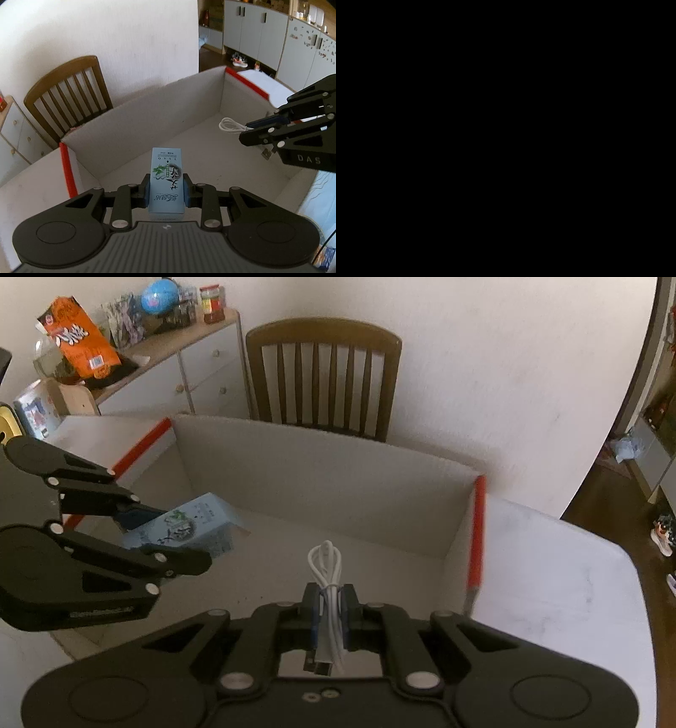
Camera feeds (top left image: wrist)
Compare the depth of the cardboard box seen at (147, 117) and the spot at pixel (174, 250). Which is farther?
The cardboard box seen at (147, 117).
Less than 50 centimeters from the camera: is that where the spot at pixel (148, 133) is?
Yep.
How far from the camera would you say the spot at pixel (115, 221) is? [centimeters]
6.1 centimeters.
